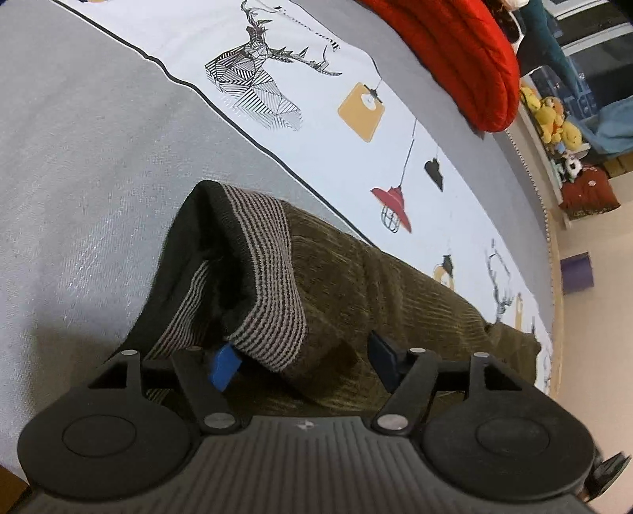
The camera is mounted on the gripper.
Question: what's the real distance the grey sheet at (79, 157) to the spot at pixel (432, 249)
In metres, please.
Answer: Around 0.433 m.

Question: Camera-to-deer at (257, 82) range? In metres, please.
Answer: The camera is 0.274 m from the deer at (257, 82).

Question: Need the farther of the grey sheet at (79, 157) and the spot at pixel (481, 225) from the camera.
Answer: Probably the spot at pixel (481, 225).

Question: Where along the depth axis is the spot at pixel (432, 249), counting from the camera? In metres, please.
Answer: Close to 0.405 m.

